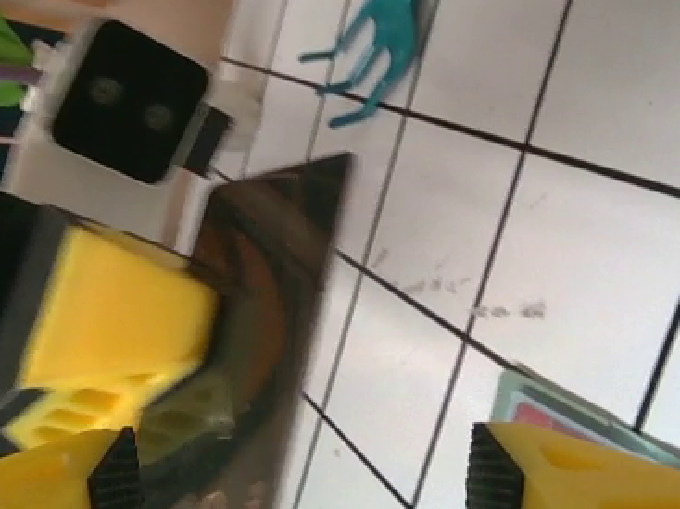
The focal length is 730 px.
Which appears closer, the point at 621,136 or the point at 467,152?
the point at 621,136

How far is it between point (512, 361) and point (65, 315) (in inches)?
10.03

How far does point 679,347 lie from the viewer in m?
0.29

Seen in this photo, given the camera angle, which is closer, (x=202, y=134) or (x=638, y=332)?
(x=202, y=134)

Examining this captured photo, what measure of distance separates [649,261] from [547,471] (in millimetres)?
245

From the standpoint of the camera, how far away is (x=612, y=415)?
309 millimetres

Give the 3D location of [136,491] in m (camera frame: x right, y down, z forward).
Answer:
(-0.027, 0.031, 0.098)

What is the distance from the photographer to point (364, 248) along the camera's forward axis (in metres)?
0.46

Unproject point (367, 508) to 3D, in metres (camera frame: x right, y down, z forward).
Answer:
(0.015, 0.145, 0.435)

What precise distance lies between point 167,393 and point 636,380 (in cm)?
21.7

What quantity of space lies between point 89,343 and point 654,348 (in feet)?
0.76

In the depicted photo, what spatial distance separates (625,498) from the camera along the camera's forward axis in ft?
0.24

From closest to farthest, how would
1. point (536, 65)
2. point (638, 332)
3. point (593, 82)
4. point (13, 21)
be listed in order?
point (638, 332)
point (593, 82)
point (536, 65)
point (13, 21)

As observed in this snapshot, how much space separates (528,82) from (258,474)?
11.28 inches

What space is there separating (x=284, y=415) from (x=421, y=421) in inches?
11.59

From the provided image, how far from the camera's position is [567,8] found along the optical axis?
34.3 centimetres

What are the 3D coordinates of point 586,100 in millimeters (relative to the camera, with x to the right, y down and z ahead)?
(110, -69, 331)

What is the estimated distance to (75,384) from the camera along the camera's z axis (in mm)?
142

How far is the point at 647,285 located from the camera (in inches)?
11.82

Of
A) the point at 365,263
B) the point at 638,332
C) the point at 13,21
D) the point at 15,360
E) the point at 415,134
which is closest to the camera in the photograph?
the point at 15,360

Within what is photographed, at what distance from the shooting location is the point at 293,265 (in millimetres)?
129

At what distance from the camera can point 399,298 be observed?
42.9cm

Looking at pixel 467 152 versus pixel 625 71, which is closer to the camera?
pixel 625 71
